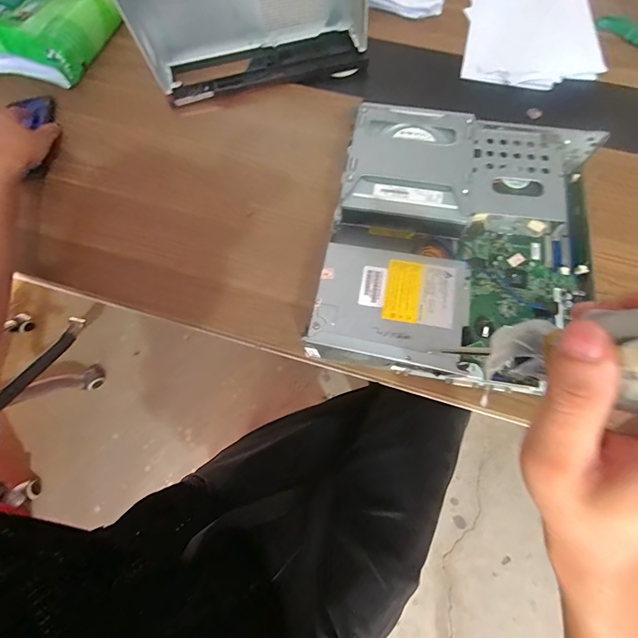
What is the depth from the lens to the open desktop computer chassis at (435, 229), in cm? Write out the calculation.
Opposite edges: (327, 246), (593, 286)
True size across the line of sight ≈ 32.3 cm
Size in pixels = sqrt((593 - 327)^2 + (286 - 246)^2) = 269 px
Focal length ≈ 370 px
Depth = focal length * true size / size in pixels = 370 * 32.3 / 269 = 44.4 cm
